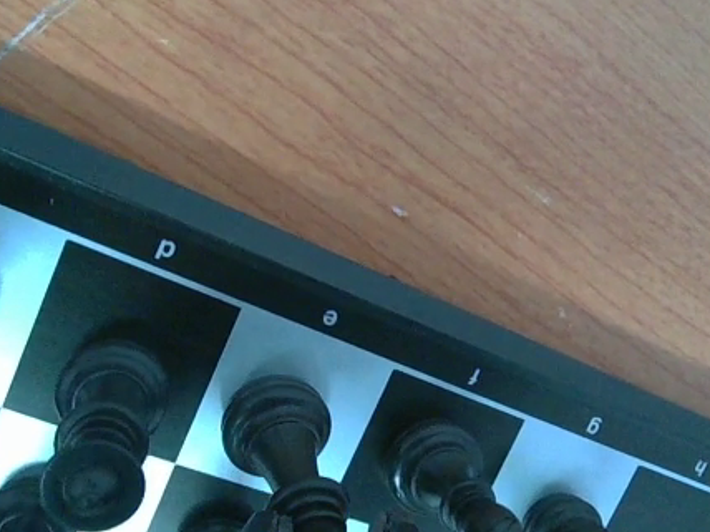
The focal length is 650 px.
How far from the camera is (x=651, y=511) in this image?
0.479 ft

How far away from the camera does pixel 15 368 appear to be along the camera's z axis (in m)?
0.106

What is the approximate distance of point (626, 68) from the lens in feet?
0.481

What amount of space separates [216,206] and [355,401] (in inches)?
1.76

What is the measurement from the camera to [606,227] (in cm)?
15.1

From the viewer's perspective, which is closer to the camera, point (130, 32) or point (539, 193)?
point (130, 32)

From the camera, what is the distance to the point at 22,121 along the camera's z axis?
0.338 feet

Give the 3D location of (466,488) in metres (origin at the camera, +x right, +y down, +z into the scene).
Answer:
(0.019, 0.038, 0.109)

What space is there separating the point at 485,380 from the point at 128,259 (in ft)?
0.235

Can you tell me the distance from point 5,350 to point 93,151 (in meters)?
0.037

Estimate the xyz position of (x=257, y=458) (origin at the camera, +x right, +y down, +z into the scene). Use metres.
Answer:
(-0.017, 0.033, 0.109)

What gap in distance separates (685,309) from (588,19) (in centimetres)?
7.2

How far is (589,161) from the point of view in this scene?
0.148 metres

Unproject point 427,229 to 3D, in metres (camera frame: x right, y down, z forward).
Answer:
(0.015, -0.008, 0.140)

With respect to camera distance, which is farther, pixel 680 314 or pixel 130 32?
pixel 680 314

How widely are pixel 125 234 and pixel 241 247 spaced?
0.77 inches

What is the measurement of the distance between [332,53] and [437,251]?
4.6cm

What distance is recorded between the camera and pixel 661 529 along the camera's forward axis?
0.148 metres

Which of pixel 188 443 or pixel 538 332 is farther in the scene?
pixel 538 332

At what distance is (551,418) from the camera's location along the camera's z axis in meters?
0.135

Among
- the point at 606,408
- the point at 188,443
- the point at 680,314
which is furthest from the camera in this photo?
the point at 680,314

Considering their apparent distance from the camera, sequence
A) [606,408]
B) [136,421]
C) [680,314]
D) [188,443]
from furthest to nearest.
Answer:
[680,314] → [606,408] → [188,443] → [136,421]

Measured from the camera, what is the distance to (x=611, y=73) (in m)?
0.146
